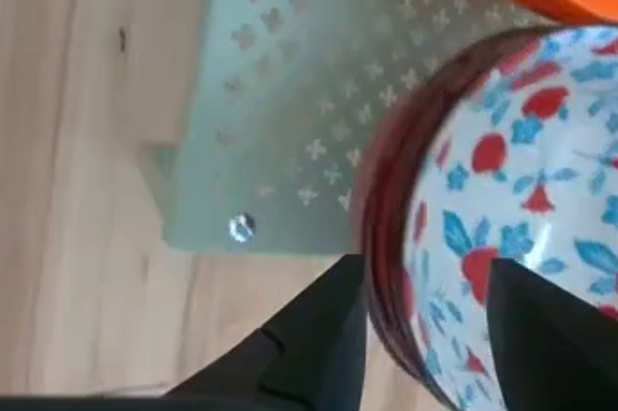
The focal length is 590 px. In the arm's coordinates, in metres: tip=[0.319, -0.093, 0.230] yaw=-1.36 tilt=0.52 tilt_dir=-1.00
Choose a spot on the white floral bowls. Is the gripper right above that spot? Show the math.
White floral bowls: pixel (566, 229)
Where the gripper would land: (255, 183)
Error right in the image ≈ 0.100 m
Error up in the image ≈ -0.018 m
Image right, in the arm's axes = (cos(yaw), sin(yaw)) = (cos(-1.36), sin(-1.36)) = (0.209, -0.978)
Image up, in the arm's axes = (-sin(yaw), cos(yaw)) = (0.978, 0.209)
Move = error right * image right + error up * image up = 0.100 * (0.209, -0.978) + (-0.018) * (0.978, 0.209) = (0.003, -0.102) m
New position = tip + move = (0.319, -0.093) + (0.003, -0.102) = (0.322, -0.195) m
Length of the move = sqrt(0.003^2 + (-0.102)^2) = 0.102 m
Lined up (within 0.02 m)? 0.102 >= 0.02, so no
